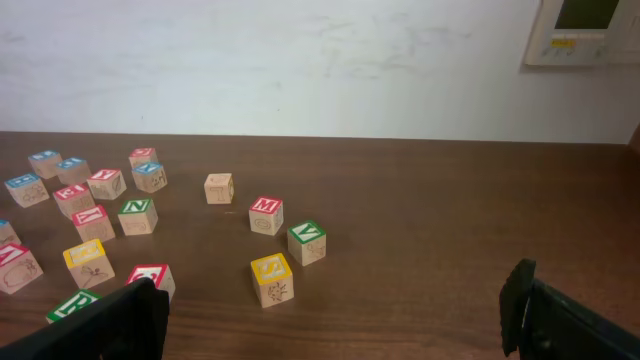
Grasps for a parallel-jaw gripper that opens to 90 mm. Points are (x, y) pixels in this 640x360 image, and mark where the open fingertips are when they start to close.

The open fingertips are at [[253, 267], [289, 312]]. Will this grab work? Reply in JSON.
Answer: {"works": true}

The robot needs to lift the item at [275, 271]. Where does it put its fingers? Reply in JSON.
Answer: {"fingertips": [[244, 296], [299, 278]]}

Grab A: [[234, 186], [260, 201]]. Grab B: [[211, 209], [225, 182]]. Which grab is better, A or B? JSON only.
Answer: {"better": "B", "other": "slips"}

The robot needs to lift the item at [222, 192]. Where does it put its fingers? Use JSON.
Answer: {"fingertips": [[201, 195], [241, 194]]}

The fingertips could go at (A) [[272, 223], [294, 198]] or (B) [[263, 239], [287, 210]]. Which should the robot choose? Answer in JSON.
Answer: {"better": "B", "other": "finger_hits_object"}

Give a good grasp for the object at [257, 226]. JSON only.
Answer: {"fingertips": [[239, 220], [296, 221]]}

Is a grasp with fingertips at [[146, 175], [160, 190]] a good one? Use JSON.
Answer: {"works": true}

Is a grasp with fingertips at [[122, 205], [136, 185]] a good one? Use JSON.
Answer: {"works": false, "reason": "finger_hits_object"}

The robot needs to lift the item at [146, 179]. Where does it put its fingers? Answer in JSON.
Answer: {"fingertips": [[133, 195], [174, 173]]}

